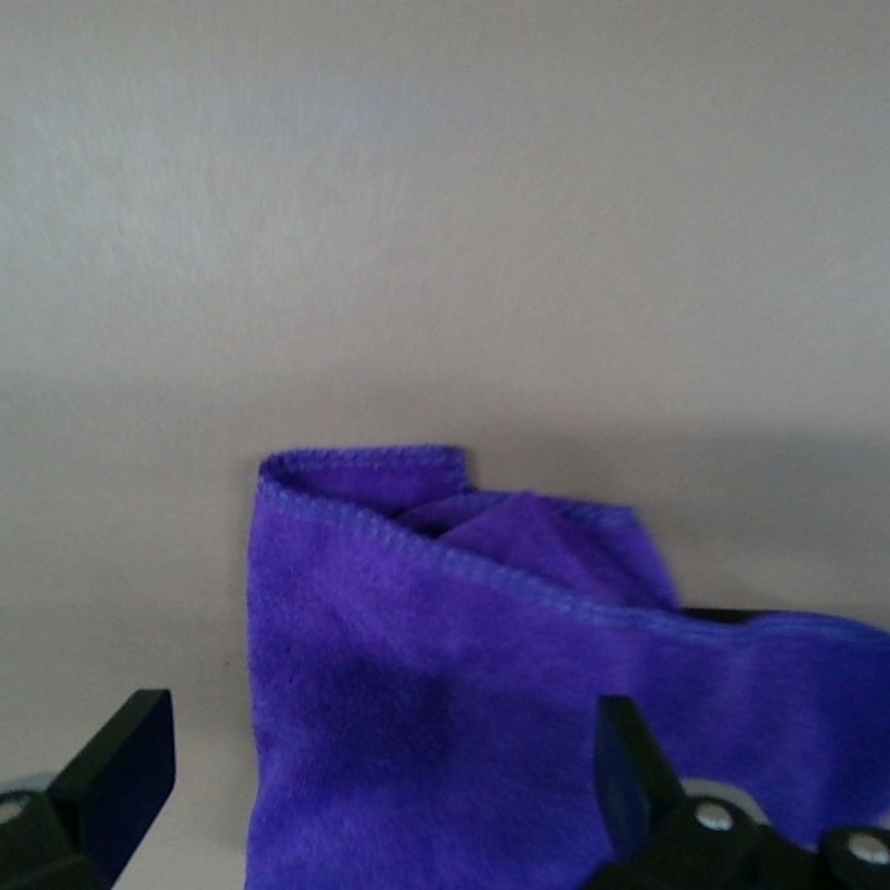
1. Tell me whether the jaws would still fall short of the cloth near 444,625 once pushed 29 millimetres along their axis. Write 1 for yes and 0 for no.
0
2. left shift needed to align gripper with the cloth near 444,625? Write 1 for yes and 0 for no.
0
